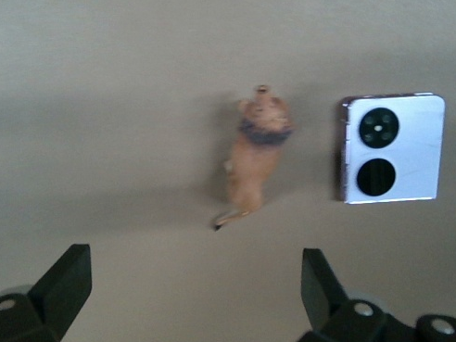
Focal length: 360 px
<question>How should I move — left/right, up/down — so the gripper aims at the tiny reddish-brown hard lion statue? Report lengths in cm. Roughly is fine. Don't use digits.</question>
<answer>four centimetres right, six centimetres up</answer>
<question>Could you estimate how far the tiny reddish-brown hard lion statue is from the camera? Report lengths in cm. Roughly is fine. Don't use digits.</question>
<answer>twenty-one centimetres</answer>
